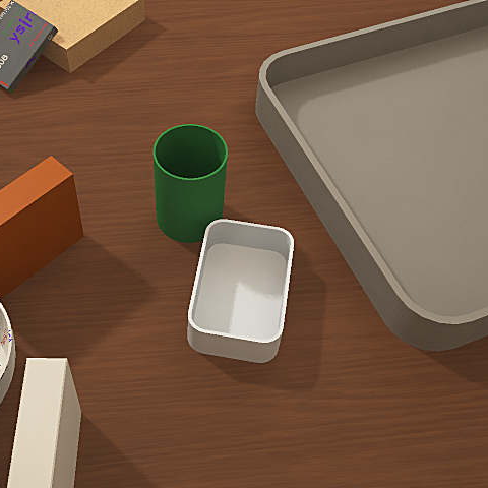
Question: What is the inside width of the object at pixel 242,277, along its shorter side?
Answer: about 2.4 inches

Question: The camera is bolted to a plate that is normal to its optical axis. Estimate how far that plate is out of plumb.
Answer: about 55 deg

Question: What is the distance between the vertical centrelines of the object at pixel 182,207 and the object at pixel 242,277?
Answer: about 3.4 inches

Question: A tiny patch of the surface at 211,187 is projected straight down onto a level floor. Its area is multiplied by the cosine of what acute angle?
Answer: about 90 deg

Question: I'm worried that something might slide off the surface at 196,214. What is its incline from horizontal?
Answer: about 90 deg

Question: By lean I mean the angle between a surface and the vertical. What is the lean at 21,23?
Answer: about 63 deg

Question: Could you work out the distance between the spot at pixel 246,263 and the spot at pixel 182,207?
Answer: about 2.7 inches

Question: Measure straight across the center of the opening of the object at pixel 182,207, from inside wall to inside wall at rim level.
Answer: about 2.0 inches

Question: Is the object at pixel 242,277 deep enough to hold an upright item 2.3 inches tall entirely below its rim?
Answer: no

